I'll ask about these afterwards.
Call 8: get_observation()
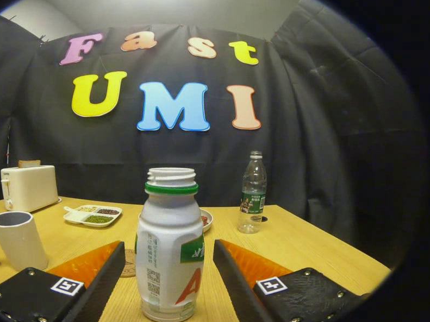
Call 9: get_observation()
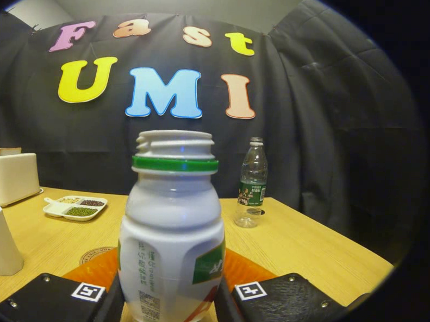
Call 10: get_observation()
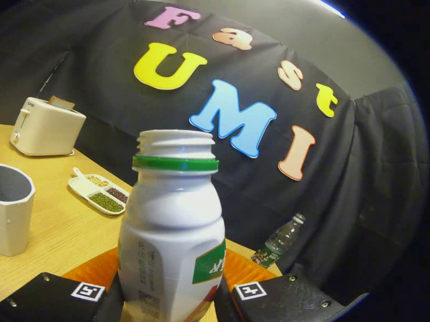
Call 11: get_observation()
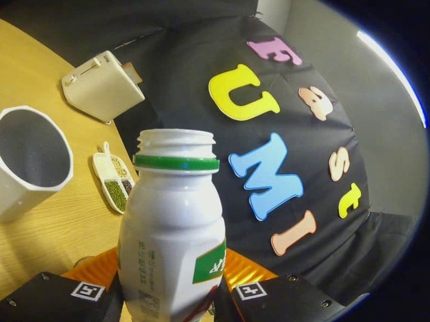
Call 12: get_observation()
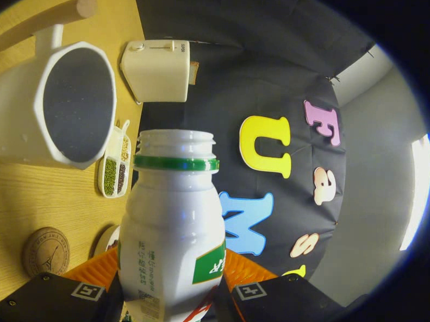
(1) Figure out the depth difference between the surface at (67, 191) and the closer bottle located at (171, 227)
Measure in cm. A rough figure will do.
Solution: 9
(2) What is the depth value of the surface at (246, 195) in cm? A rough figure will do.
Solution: 71
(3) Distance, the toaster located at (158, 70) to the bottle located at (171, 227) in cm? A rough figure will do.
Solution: 36
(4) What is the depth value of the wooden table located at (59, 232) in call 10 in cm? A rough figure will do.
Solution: 15
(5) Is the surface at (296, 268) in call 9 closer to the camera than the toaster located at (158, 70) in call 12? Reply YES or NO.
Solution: YES.
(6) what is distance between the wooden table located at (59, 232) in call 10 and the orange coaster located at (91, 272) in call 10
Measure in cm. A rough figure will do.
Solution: 17
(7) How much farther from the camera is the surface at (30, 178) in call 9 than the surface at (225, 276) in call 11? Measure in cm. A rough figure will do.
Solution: 23
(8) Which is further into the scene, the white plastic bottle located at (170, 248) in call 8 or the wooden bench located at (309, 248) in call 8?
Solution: wooden bench
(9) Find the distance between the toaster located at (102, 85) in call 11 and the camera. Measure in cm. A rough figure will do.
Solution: 29
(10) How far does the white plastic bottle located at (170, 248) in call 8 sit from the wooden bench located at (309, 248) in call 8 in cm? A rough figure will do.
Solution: 36
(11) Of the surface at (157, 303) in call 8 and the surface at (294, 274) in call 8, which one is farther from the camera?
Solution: surface at (157, 303) in call 8
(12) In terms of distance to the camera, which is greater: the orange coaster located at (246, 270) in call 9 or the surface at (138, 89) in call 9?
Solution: surface at (138, 89) in call 9
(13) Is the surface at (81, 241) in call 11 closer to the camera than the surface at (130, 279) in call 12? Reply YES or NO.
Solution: NO.
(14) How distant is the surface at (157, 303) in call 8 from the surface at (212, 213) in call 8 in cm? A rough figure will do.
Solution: 48
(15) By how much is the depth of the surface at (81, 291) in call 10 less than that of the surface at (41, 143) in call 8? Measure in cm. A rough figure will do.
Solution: 53
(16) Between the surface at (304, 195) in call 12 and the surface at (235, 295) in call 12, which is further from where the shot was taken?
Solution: surface at (304, 195) in call 12
